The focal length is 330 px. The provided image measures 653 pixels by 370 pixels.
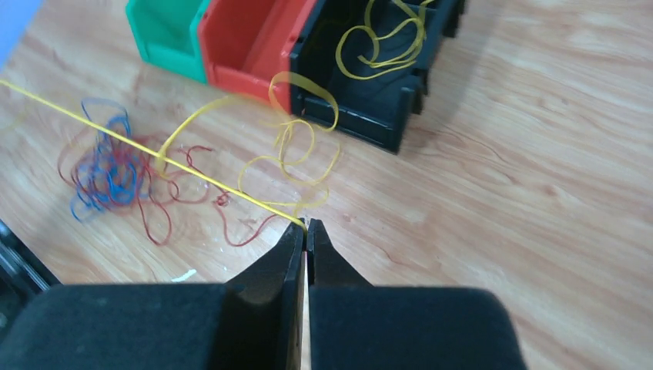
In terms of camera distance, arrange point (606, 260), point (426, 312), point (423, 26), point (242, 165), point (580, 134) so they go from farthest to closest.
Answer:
point (242, 165) → point (423, 26) → point (580, 134) → point (606, 260) → point (426, 312)

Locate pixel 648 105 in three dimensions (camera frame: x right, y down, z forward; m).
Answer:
(0.273, -0.065, 0.276)

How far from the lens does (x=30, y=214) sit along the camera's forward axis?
19.08 inches

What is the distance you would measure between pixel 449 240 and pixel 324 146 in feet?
0.52

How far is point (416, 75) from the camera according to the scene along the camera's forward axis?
26.7cm

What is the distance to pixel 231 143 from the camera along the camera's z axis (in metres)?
0.40

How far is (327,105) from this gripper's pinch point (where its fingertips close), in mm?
195

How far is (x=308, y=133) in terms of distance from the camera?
1.216ft

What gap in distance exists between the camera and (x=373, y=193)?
1.093 ft

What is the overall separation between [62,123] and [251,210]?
1.221 feet

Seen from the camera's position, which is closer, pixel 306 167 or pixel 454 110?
pixel 454 110

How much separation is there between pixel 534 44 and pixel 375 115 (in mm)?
165

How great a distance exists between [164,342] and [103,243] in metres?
0.49

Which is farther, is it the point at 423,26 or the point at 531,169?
the point at 423,26

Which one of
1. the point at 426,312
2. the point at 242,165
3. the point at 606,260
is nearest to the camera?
the point at 426,312

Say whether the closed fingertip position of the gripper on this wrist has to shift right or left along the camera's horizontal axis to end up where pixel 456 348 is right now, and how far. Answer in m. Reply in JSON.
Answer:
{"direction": "right", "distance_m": 0.018}

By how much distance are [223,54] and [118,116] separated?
0.21 meters

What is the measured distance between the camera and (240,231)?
37.0 cm

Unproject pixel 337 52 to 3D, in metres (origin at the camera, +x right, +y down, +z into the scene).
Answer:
(0.014, -0.130, 0.329)

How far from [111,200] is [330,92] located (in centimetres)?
32.6

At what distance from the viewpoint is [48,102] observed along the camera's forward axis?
52.8cm

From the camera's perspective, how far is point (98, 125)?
18.92 inches

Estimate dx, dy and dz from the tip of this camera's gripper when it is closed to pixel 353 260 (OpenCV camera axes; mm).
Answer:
(36, 56, 175)

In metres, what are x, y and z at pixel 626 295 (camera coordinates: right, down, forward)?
(0.234, 0.087, 0.253)

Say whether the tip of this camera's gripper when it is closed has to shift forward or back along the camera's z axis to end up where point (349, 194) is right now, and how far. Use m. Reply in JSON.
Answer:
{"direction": "forward", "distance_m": 0.192}

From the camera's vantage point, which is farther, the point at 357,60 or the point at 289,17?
the point at 289,17

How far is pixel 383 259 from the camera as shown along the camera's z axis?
0.32 meters
